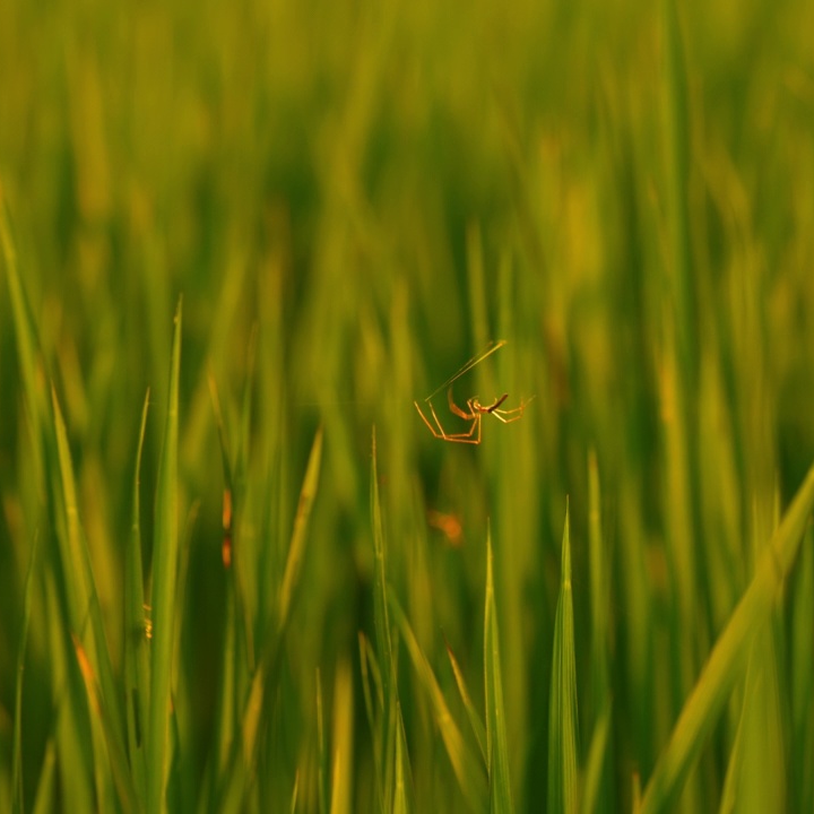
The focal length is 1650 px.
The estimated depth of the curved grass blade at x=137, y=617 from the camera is 477 mm.
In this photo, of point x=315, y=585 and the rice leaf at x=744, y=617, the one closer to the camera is the rice leaf at x=744, y=617.
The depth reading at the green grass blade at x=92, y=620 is 480 mm.
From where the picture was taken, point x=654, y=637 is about 548 mm away.
